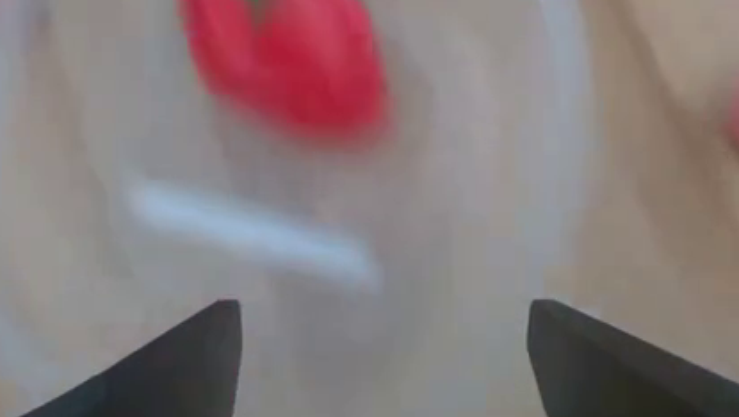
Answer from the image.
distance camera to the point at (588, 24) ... 7.1 inches
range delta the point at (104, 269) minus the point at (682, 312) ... 1.1 inches
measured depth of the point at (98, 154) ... 8.0 inches
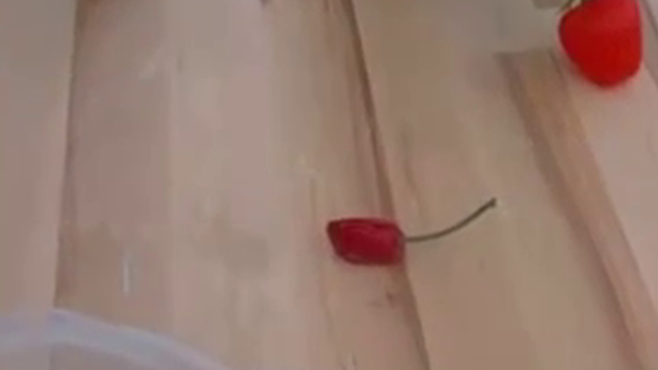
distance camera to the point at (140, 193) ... 12.9 inches
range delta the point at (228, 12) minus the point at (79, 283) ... 3.7 inches
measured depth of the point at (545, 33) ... 14.8 inches
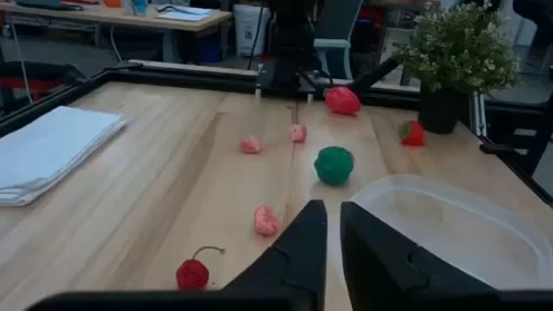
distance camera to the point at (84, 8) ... 90.8 inches
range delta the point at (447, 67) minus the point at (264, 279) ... 19.6 inches
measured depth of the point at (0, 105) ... 110.8 inches
